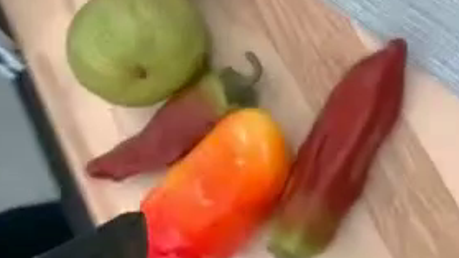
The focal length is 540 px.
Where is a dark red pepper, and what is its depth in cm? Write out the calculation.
Pixel: (341, 148)
Opposite edges: (303, 142), (368, 174)
Apparent span = sqrt((368 - 303)^2 + (174 - 142)^2) = 72 px
Actual span: about 3.8 cm
Depth = focal length * actual span / apparent span = 540 * 3.8 / 72 = 28.5 cm
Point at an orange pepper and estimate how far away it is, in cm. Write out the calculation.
Pixel: (214, 193)
Opposite edges: (179, 161), (251, 235)
Apparent span = sqrt((251 - 179)^2 + (235 - 161)^2) = 103 px
Actual span: about 5.8 cm
Depth = focal length * actual span / apparent span = 540 * 5.8 / 103 = 30.4 cm
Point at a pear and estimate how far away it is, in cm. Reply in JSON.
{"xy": [135, 40], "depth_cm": 30.7}
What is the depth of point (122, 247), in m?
0.092
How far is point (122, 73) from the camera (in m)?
0.312
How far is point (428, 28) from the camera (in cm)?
28.0
